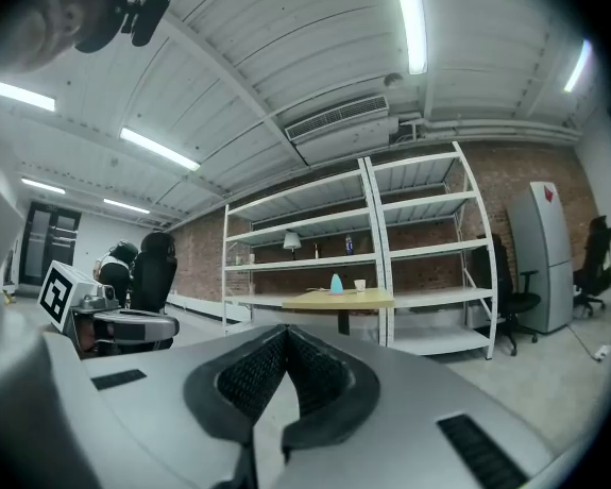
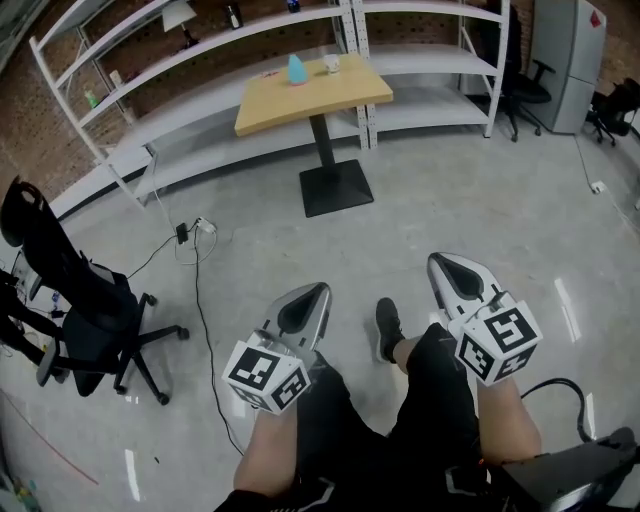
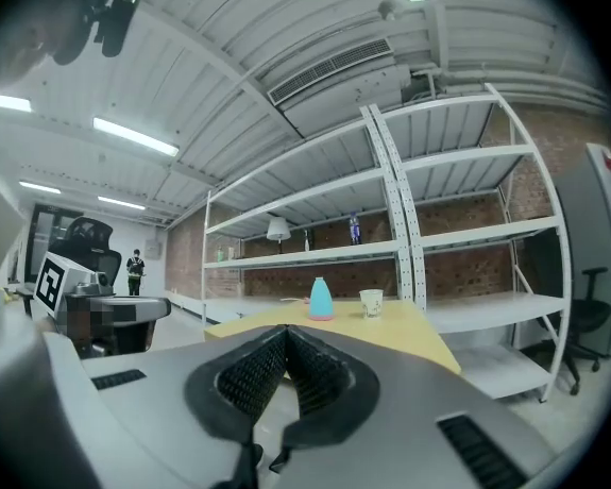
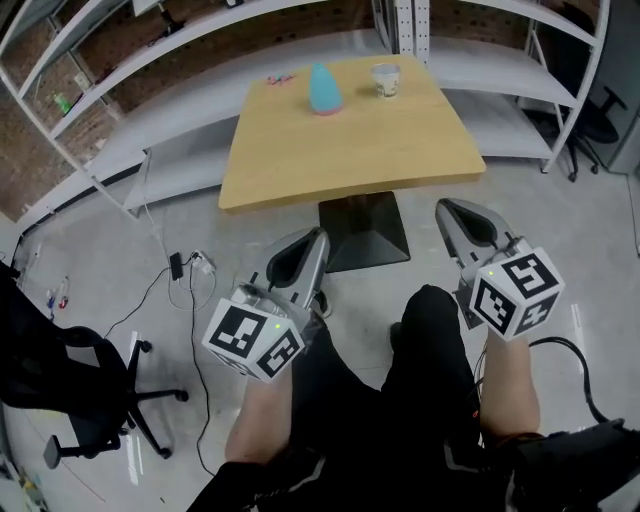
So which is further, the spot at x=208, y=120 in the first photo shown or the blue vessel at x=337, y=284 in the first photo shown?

That's the spot at x=208, y=120 in the first photo shown.

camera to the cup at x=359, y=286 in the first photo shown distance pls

The depth is 3.3ft.

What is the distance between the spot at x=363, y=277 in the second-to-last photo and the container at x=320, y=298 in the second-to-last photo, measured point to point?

About 3.4ft.

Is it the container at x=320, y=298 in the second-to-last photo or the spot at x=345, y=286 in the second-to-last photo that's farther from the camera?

I'd go with the spot at x=345, y=286 in the second-to-last photo.

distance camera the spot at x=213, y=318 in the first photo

Close to 9.5ft.

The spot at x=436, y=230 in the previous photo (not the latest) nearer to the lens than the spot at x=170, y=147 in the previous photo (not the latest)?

yes

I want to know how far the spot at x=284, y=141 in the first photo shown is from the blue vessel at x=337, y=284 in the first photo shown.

Best guess: 6.5ft.

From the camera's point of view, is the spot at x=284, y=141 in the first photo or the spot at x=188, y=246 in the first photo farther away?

The spot at x=188, y=246 in the first photo.

